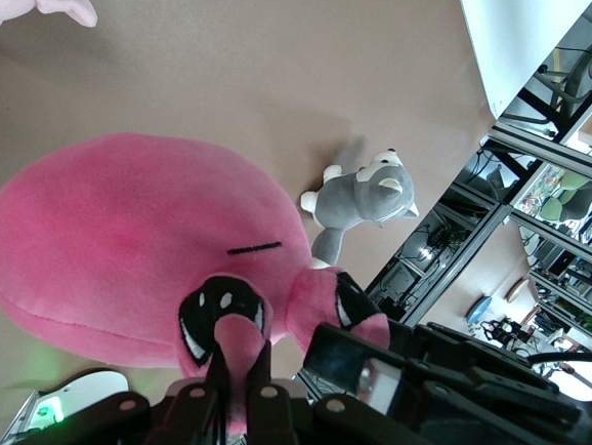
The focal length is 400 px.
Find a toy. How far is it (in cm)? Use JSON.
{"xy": [140, 253], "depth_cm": 18.9}
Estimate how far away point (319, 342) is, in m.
0.19
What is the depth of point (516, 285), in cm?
233.0
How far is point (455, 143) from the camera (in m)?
1.01
